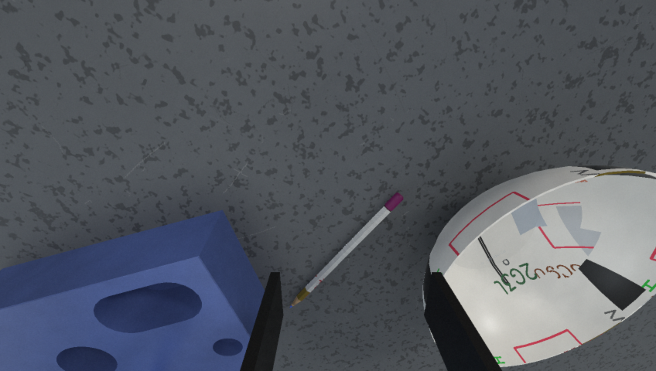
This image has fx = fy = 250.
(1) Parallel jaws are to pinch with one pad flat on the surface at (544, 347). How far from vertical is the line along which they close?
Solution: ~83 degrees.
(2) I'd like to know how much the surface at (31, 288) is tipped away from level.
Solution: ~90 degrees.
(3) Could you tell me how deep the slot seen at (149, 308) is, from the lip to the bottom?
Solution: ~0.032 m.
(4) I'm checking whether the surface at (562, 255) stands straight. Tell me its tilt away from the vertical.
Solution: ~46 degrees.
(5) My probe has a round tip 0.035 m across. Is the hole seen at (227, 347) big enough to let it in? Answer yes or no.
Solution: No.
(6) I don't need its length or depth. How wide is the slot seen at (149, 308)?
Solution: ~0.033 m.
